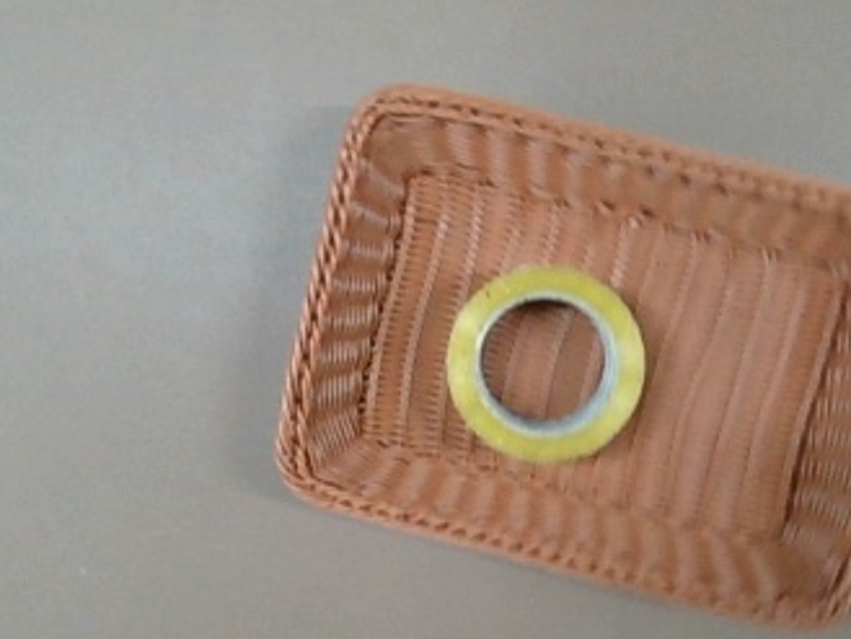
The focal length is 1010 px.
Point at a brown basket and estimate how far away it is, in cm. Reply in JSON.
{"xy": [787, 296], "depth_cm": 60.7}
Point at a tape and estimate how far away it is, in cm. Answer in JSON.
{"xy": [567, 438], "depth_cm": 58.6}
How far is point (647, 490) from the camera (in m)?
0.623
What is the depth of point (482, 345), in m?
0.585
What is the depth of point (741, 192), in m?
0.561
